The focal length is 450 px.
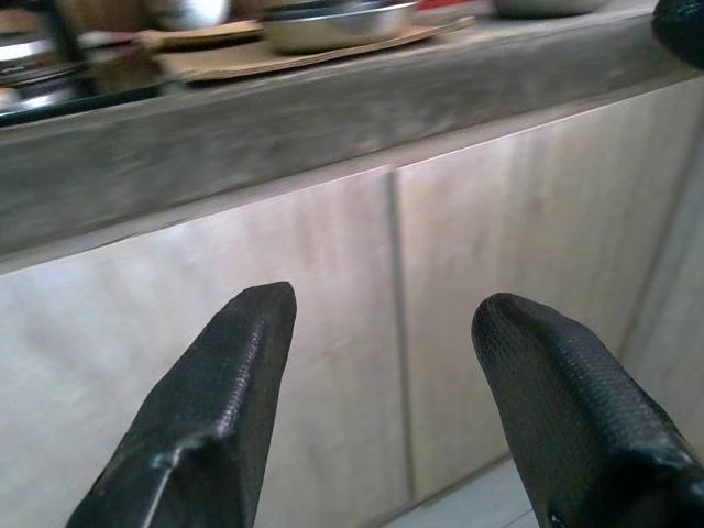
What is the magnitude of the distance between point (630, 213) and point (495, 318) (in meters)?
0.69

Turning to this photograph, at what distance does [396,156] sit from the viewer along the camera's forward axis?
432mm

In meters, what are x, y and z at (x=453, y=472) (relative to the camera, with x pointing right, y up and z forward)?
(0.186, -0.399, 0.851)

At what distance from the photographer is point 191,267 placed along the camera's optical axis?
15.62 inches

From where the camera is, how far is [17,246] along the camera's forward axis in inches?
12.88

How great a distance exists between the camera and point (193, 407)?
60 millimetres

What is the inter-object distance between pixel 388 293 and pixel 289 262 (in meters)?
0.14

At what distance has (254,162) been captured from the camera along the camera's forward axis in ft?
1.22

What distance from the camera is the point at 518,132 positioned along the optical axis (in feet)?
1.58

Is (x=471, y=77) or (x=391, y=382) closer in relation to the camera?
(x=471, y=77)

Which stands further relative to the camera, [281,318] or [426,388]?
[426,388]

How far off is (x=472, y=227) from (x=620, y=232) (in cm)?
31.0

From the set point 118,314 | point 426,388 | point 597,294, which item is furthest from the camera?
point 597,294

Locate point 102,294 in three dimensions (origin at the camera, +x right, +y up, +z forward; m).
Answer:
(-0.213, -0.026, 0.374)

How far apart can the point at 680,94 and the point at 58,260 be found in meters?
0.72

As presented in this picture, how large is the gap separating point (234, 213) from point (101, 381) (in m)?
0.20

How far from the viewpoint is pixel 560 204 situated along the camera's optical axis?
57.5 centimetres

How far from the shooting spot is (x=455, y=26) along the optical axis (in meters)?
0.43

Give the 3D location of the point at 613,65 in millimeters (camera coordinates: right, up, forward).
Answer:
(288, 222, 498)

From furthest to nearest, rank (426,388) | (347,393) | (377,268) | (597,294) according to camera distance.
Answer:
1. (597,294)
2. (426,388)
3. (347,393)
4. (377,268)

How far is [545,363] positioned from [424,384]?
601 mm

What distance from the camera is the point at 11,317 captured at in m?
0.35

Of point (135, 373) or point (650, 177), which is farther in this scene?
point (650, 177)
